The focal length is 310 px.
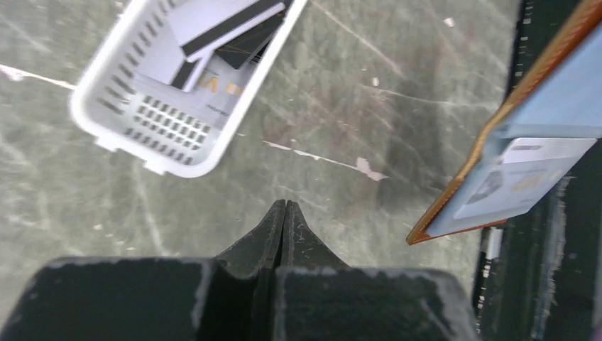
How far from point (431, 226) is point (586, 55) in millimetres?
103

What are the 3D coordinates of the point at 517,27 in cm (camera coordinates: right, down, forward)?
(23.0, -15.3, 32.1)

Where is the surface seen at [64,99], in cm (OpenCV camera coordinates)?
(-18.7, -5.8, 24.0)

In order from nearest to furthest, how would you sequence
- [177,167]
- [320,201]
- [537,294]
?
[177,167], [320,201], [537,294]

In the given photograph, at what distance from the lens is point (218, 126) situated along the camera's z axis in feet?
0.813

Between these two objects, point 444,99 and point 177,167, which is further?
point 444,99

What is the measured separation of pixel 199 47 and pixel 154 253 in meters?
0.164

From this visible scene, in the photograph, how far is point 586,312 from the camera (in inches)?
11.40

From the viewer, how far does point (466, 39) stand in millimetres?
308

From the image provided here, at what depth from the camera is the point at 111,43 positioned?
213mm

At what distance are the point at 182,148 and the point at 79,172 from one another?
0.259 ft

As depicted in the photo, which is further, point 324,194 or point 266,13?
point 324,194

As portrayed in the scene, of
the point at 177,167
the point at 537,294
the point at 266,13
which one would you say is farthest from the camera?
the point at 537,294

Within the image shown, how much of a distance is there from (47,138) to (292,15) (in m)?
0.212

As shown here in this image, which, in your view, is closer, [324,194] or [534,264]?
[324,194]

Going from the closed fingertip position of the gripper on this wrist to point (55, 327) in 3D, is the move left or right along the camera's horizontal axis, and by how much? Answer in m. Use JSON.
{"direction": "left", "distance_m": 0.018}

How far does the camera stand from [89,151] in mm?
239

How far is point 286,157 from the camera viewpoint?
264 mm

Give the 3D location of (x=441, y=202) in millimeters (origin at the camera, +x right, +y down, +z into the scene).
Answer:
(77, 16, 166)

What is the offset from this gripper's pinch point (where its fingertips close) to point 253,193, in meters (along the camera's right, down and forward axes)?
(-0.033, 0.000, 0.107)

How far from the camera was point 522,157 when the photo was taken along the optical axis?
152 mm

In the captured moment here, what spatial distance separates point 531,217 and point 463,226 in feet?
0.562

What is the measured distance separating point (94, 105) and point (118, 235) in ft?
0.324

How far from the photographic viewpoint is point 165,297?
3.1cm

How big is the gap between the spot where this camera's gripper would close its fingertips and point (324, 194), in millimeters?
120

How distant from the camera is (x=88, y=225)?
233 millimetres

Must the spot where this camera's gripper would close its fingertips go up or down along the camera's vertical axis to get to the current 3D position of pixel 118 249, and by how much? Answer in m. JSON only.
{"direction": "down", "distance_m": 0.042}
